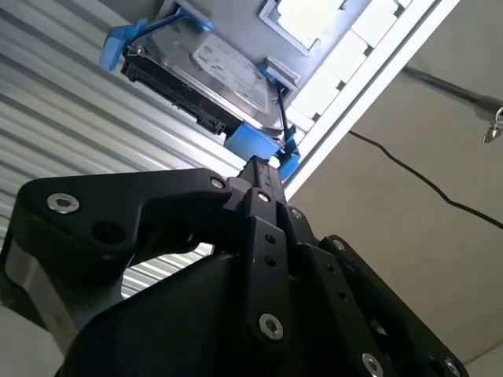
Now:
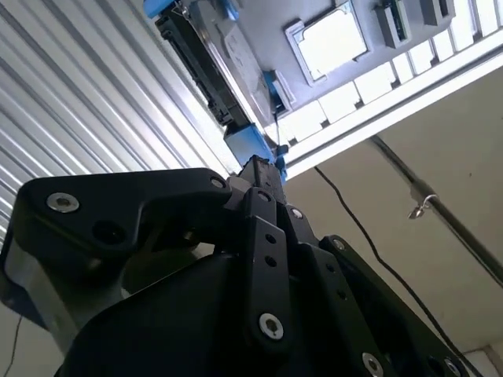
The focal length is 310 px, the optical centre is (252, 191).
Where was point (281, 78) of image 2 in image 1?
[277, 62]
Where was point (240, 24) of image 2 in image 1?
[216, 31]
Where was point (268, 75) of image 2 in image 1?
[262, 65]
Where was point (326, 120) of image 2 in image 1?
[340, 82]
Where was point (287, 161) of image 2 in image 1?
[318, 138]
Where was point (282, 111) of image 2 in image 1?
[287, 93]
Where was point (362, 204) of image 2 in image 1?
[436, 146]
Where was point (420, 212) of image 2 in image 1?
[497, 131]
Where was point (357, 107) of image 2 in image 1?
[367, 54]
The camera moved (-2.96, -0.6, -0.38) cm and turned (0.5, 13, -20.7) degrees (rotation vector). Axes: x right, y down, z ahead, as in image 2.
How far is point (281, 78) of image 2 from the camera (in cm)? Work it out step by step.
Match in image 1: (277, 62)
Lens distortion: small
Corrected for the turn = (277, 62) rotated by (-0.5, -13, 20.7) degrees = (251, 71)
Disparity in x = 251 - 281 = -30 px
Pixels from centre = 251 - 252 = -1 px
Depth = (focal length * move right - pixels from centre * move ahead) / disparity = (310 * (-2.96) - (-1) * (-0.38)) / (-30) = (-917.6 - 0.38) / (-30) = -917.98 / (-30) = 30.6 cm
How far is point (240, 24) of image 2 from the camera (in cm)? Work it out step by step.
Match in image 1: (216, 31)
Lens distortion: small
Corrected for the turn = (216, 31) rotated by (-0.5, -13, 20.7) degrees = (205, 14)
Disparity in x = 205 - 240 = -35 px
Pixels from centre = 205 - 252 = -47 px
Depth = (focal length * move right - pixels from centre * move ahead) / disparity = (310 * (-2.96) - (-47) * (-0.38)) / (-35) = (-917.6 - 17.86) / (-35) = -935.46 / (-35) = 26.7 cm
